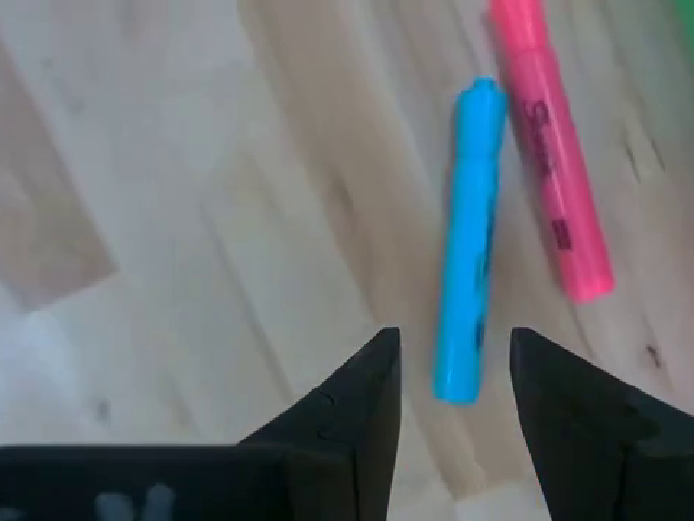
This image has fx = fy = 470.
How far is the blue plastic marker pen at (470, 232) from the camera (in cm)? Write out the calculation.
True size: about 12.0 cm
Endpoints: (456, 402), (484, 78)
Size in pixels = sqrt((484 - 456)^2 + (402 - 78)^2) = 325 px
Distance from the camera = focal length * true size / size in pixels = 470 * 12.0 / 325 = 17.4 cm
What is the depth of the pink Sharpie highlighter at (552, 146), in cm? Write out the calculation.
True size: about 1.7 cm
Endpoints: (532, 152), (578, 140)
Size in pixels = sqrt((578 - 532)^2 + (152 - 140)^2) = 48 px
Distance from the camera = focal length * true size / size in pixels = 470 * 1.7 / 48 = 16.6 cm
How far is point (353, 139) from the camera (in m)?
0.184
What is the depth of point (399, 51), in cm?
17.9
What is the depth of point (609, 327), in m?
0.194
